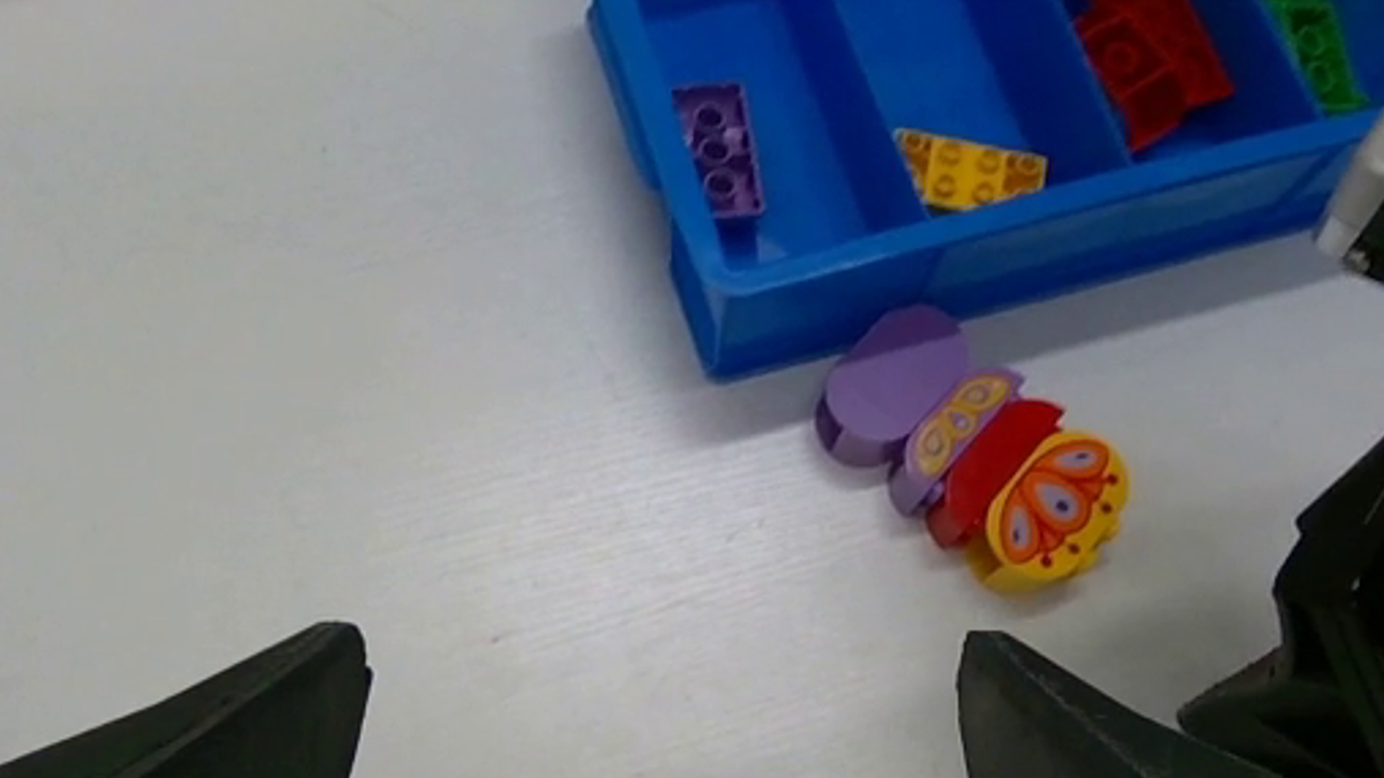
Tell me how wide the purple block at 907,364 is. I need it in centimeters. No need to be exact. Around 4 cm across.
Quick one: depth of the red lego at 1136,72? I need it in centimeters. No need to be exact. Approximately 44 cm.
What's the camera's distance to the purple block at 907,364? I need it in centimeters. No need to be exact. 41 cm, roughly.
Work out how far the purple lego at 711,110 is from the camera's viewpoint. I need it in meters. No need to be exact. Approximately 0.44 m.
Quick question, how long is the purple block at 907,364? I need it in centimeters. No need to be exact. It's 7 cm long.
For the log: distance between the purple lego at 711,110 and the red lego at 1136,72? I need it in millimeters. Around 176 mm.
